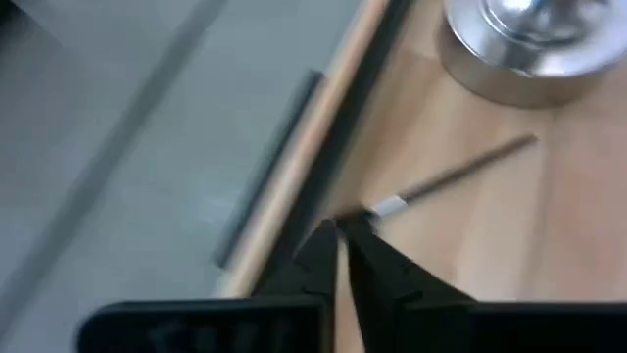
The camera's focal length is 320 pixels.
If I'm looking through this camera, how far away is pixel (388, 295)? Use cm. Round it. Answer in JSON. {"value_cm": 7}
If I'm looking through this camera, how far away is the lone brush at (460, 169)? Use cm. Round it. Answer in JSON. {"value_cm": 24}
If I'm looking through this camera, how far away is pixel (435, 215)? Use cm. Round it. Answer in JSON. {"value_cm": 23}
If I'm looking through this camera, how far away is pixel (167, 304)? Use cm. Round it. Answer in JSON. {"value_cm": 4}
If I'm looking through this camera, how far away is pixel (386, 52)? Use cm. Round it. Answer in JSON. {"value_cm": 29}
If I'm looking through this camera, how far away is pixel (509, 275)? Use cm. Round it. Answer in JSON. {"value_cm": 20}
